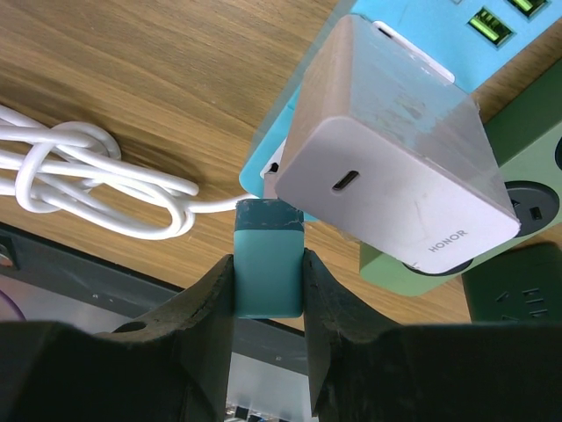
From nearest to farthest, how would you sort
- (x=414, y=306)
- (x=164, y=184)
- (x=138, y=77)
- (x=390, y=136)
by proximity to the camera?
(x=390, y=136)
(x=138, y=77)
(x=164, y=184)
(x=414, y=306)

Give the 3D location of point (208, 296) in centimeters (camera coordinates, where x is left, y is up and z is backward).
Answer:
(2.0, -2.3, -9.5)

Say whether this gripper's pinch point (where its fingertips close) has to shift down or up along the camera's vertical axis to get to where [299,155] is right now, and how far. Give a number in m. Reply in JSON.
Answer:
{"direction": "up", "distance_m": 0.032}

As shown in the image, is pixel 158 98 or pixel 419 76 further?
pixel 158 98

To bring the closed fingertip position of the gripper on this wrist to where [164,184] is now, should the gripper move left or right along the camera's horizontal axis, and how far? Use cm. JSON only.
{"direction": "left", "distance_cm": 6.1}

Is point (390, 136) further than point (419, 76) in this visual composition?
No

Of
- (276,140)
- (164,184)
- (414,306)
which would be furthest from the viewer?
(414,306)

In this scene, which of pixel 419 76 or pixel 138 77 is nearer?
pixel 419 76

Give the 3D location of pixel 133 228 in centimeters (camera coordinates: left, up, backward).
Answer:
(9.3, -0.9, -21.5)

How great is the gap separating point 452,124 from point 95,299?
0.455 m

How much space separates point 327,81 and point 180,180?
0.138m

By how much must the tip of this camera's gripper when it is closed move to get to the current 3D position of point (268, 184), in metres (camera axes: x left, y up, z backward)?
(0.001, 0.032, -0.006)

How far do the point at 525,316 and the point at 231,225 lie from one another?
0.187m

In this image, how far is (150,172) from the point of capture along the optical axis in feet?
0.626

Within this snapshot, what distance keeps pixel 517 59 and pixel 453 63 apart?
45 mm

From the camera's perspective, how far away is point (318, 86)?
0.089 metres

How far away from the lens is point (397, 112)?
7.9cm

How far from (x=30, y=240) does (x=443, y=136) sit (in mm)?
382

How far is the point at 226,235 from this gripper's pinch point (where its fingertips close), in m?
0.119

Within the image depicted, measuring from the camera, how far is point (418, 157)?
73 millimetres

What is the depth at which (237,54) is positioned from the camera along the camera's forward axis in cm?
15.0

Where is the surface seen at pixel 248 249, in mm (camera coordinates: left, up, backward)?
(13, -13, -129)

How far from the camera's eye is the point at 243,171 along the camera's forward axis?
0.161 m

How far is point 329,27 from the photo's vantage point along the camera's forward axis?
0.127 m

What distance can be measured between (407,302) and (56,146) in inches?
10.74

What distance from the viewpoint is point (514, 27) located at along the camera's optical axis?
0.314ft

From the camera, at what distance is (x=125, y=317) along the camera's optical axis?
1.508 ft
